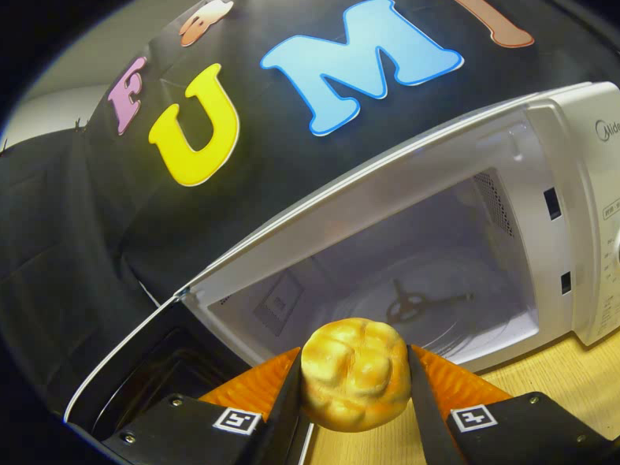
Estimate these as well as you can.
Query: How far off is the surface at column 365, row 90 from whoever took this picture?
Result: 42.0 centimeters
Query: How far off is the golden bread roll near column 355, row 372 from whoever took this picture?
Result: 10.2 centimeters
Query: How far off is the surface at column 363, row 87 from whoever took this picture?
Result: 41.9 centimeters
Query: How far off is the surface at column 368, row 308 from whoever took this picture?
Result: 36.0 centimeters
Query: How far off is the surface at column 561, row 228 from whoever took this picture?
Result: 10.7 centimeters
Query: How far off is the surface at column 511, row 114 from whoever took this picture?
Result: 9.2 centimeters
